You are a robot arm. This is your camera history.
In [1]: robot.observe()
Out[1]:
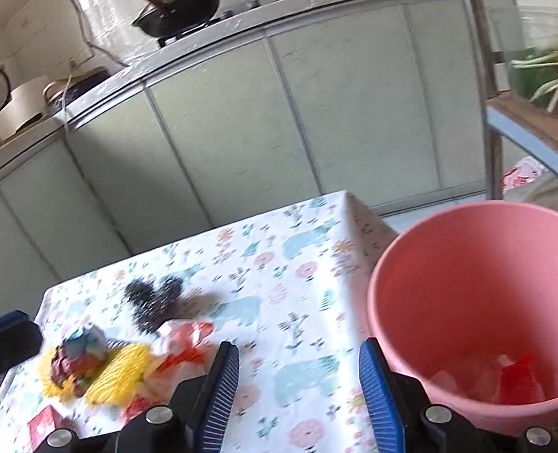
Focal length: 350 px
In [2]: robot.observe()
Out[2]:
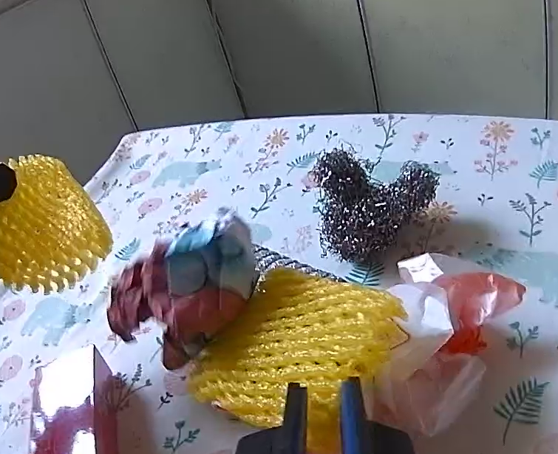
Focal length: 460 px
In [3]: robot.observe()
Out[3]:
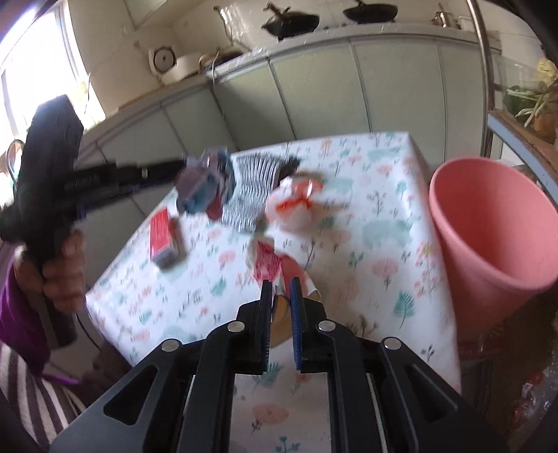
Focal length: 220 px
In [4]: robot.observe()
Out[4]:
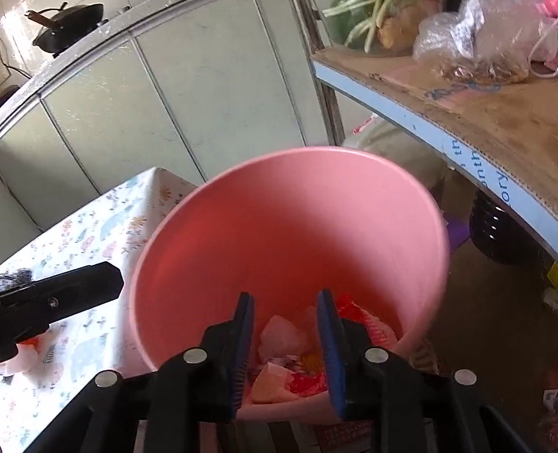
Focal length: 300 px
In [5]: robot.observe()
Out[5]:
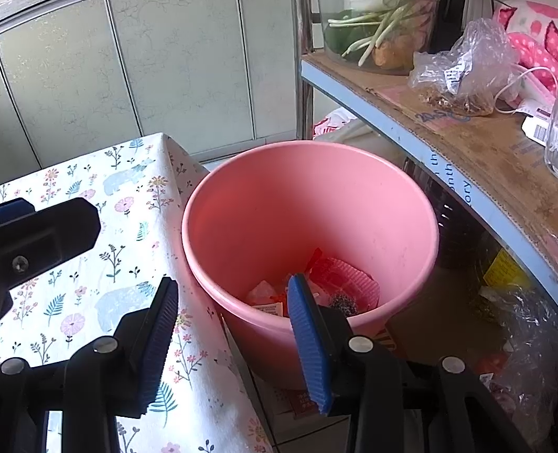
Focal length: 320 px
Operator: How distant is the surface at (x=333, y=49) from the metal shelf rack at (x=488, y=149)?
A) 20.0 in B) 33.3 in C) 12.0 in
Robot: C)
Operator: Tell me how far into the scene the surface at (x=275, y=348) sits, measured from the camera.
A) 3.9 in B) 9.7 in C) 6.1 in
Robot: B)
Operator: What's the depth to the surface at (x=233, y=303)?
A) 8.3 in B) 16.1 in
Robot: A)
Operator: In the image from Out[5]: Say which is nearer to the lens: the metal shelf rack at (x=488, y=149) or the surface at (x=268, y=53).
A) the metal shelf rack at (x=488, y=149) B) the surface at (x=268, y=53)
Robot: A)
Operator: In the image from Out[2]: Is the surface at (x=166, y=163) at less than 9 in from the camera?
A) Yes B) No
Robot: B)
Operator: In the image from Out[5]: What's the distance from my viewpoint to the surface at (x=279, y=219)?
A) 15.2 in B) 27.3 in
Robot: A)
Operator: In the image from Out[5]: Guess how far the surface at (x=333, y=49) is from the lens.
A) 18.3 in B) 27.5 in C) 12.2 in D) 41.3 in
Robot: A)
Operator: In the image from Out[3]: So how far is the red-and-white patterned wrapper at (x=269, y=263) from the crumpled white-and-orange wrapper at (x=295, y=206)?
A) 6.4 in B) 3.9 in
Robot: B)
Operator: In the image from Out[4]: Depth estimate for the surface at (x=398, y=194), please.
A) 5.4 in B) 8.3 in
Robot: B)
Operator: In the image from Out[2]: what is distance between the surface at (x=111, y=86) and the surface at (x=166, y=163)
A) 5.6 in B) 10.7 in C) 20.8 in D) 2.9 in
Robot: C)
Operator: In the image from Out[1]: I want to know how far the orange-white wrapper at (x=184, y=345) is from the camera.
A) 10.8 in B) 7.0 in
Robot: A)
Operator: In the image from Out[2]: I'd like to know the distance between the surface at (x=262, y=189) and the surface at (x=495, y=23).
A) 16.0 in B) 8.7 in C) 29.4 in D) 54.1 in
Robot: C)
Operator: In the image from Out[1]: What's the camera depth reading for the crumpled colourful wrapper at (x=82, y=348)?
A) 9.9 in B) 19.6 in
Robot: A)
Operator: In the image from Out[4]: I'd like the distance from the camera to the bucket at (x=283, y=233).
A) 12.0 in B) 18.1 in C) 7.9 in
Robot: A)
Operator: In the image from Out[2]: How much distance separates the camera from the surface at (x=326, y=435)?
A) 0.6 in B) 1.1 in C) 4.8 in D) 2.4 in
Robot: C)
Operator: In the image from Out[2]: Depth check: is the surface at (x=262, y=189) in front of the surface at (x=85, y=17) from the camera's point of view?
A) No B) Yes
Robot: B)
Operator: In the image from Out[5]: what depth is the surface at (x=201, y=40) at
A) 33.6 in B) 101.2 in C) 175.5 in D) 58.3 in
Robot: A)
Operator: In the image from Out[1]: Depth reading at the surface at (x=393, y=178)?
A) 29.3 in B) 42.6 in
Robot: B)
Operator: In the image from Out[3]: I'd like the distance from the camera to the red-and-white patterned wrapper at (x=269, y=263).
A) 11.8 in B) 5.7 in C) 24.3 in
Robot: B)
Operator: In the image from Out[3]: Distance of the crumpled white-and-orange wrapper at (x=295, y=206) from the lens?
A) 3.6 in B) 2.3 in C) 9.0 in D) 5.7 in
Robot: C)
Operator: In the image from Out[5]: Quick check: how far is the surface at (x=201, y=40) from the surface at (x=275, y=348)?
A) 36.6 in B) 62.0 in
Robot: A)
